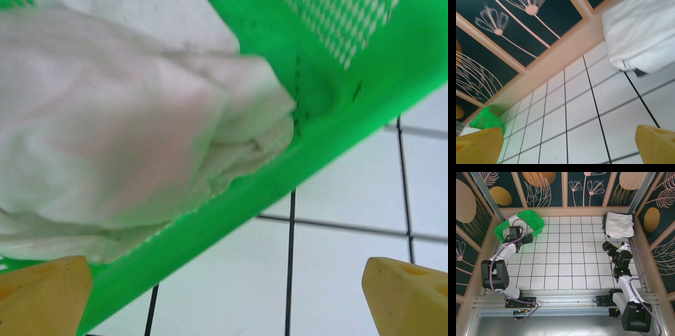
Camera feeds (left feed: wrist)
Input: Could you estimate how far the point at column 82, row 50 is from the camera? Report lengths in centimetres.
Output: 16.8 centimetres
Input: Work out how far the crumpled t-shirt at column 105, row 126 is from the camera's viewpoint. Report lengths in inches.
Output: 6.2 inches
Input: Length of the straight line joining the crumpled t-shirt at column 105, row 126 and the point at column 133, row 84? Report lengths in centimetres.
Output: 3.2 centimetres
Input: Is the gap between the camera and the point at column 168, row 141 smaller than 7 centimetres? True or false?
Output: False
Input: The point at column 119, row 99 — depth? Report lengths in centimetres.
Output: 16.2 centimetres
